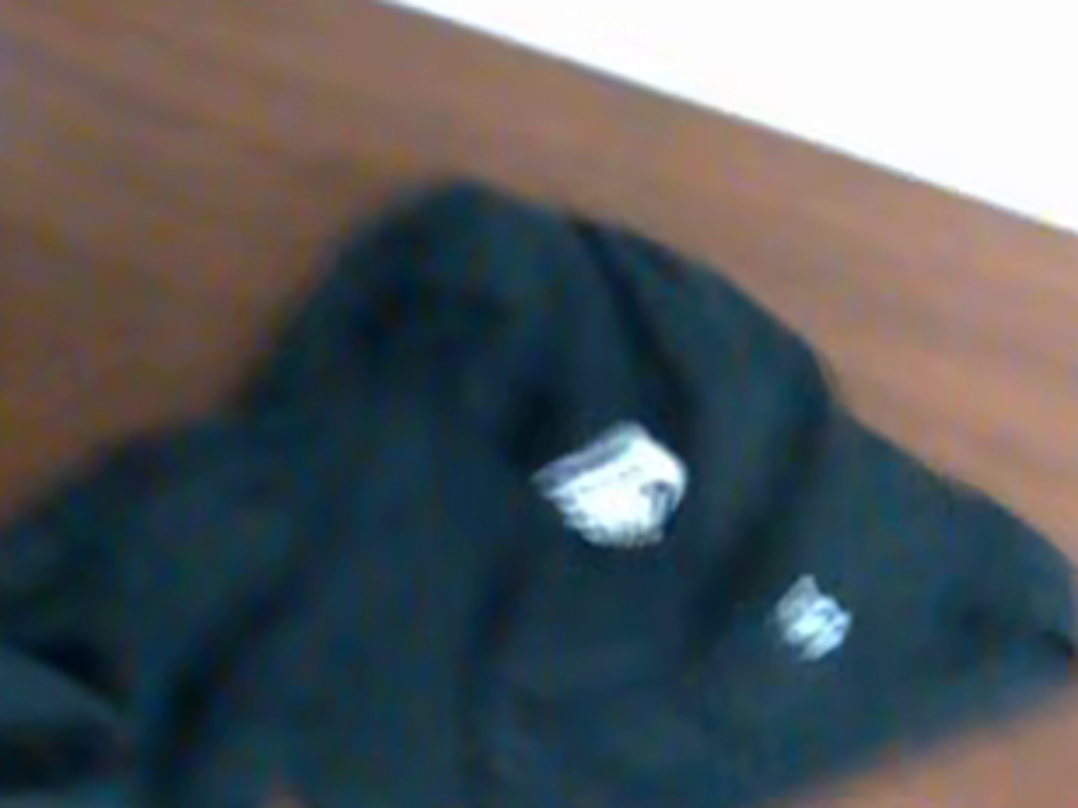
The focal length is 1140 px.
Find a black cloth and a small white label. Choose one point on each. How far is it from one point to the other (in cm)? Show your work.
Black cloth: at (530, 596), depth ~ 31.9 cm
Small white label: at (614, 484), depth ~ 32.4 cm
Difference across the image ~ 3.9 cm
Depth difference = 32.4 - 31.9 = 0.5 cm
Straight-line distance = sqrt(difference across the image**2 + depth difference**2) = sqrt(3.9**2 + 0.5**2) = 3.9 cm
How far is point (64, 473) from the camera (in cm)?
33.7
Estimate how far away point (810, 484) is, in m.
0.327
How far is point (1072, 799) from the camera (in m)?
0.315
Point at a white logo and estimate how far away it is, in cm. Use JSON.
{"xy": [810, 613], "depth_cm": 31.8}
